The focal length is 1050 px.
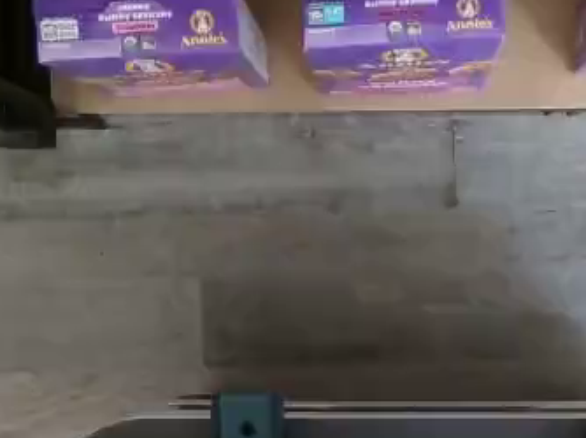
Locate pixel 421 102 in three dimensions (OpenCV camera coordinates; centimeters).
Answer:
(11.4, -10.3, 93.1)

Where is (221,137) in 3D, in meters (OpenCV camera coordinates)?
(-0.067, -0.078, 1.018)

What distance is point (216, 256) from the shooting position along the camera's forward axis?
1016 mm

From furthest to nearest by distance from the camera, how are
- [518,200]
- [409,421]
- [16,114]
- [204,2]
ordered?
[518,200]
[16,114]
[204,2]
[409,421]

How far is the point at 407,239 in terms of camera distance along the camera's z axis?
99.5cm

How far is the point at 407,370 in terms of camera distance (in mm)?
993

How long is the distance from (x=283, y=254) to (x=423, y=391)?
0.612 ft

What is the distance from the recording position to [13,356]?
103.5 centimetres

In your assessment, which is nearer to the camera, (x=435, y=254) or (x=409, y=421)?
(x=409, y=421)

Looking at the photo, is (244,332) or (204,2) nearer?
(204,2)

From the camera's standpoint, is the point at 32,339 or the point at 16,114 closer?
the point at 16,114

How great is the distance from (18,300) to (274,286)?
24.6cm

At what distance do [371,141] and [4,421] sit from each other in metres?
0.443

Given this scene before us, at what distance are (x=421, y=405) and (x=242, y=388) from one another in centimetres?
33.3

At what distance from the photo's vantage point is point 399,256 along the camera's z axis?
39.22 inches

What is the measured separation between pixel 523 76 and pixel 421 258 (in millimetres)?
197

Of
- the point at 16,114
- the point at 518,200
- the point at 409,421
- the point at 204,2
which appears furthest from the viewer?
the point at 518,200

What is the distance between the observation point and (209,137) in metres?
1.019

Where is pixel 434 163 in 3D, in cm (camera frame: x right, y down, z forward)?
(13.3, -5.2, 99.4)

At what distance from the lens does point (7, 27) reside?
0.893 metres

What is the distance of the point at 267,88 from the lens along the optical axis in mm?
930

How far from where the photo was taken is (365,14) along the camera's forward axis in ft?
2.365

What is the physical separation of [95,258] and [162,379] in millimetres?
132
